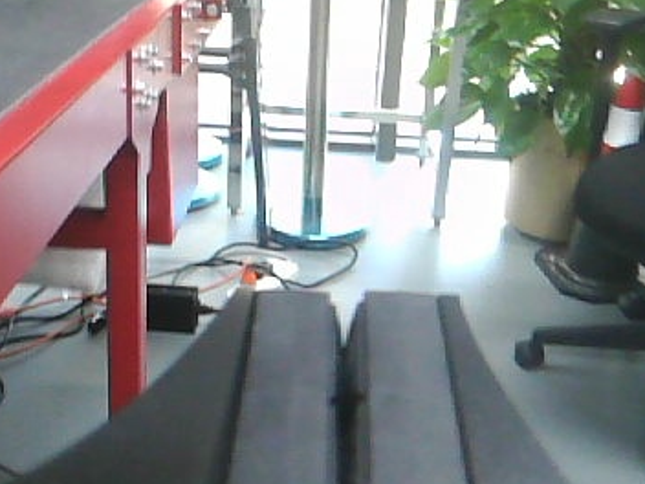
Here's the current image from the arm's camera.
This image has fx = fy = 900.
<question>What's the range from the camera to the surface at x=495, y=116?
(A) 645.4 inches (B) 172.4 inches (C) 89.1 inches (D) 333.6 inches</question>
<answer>(C)</answer>
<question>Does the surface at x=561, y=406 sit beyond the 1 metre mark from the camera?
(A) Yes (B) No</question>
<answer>(A)</answer>
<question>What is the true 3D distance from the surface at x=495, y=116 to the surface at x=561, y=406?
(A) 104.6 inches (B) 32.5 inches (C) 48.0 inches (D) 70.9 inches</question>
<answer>(B)</answer>
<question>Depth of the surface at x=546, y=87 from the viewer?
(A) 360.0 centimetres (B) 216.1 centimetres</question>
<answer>(B)</answer>
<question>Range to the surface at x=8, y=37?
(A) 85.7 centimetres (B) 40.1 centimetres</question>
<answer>(A)</answer>
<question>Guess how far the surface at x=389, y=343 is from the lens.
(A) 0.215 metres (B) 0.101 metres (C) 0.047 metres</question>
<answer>(B)</answer>
